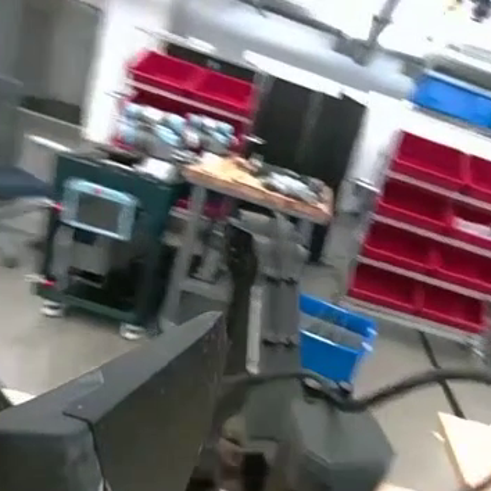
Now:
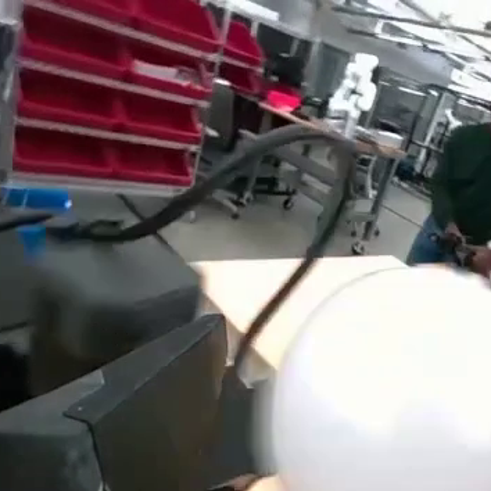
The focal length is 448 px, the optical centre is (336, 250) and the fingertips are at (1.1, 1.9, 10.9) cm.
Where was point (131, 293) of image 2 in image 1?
[331, 454]
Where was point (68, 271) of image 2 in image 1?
[301, 421]
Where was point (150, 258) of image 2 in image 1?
[355, 430]
